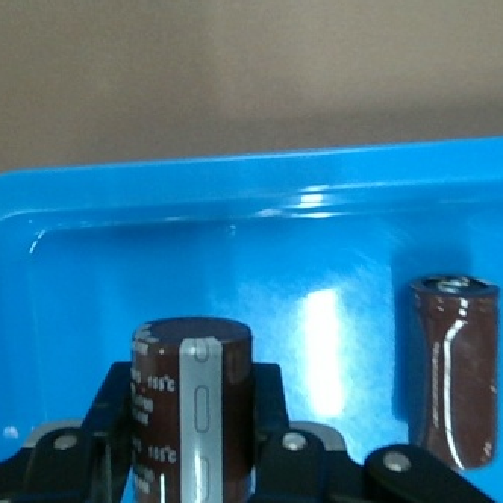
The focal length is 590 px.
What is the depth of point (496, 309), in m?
0.192
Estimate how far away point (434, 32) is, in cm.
20.8
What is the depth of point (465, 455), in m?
0.193
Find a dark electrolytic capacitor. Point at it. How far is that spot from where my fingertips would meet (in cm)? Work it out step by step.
Where the fingertips would meet: pixel (193, 419), depth ≈ 16.4 cm
Dark electrolytic capacitor: pixel (190, 361), depth ≈ 12.6 cm
Ahead = object depth - fingertip depth = 12.6 - 16.4 = -3.8 cm
Right of the fingertips ≈ 0.2 cm
Down from the fingertips ≈ -2.7 cm
Distance = √(ahead² + right² + down²) = √((-3.8)² + 0.2² + (-2.7)²) = 4.7 cm
